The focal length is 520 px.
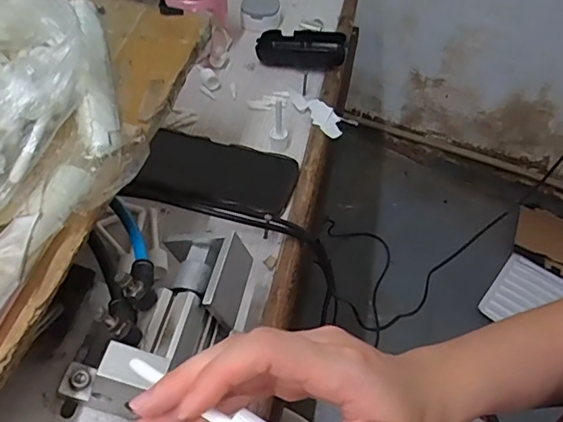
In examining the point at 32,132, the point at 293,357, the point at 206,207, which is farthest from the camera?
the point at 206,207

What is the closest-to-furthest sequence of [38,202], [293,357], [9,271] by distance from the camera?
[293,357], [9,271], [38,202]

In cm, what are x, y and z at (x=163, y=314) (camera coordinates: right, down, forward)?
(-7.4, 6.5, 32.6)

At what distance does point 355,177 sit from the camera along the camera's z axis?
63.50 inches

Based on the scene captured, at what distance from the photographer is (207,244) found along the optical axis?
379 millimetres

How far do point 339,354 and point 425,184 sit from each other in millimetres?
1406

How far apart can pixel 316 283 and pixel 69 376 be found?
27.9 centimetres

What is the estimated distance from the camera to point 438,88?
151.8 cm

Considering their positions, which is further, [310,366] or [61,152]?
[61,152]

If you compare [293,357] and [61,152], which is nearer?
[293,357]

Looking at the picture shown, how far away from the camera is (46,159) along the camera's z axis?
13.56 inches

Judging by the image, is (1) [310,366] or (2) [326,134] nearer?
(1) [310,366]

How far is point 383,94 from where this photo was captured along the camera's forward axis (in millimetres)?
1657

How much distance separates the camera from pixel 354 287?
1.313 m

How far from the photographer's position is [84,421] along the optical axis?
329 mm

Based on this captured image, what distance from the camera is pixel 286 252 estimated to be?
469 millimetres

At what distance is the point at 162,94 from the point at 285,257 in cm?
17.6

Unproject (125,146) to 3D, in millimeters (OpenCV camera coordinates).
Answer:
(-105, -44, 352)

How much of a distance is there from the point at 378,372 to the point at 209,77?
1.576 ft

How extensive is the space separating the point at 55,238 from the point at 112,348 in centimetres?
7.1

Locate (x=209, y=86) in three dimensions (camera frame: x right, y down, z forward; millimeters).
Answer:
(-87, -150, 628)

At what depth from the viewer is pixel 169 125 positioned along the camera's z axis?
591 mm

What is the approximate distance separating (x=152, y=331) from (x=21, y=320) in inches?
2.90
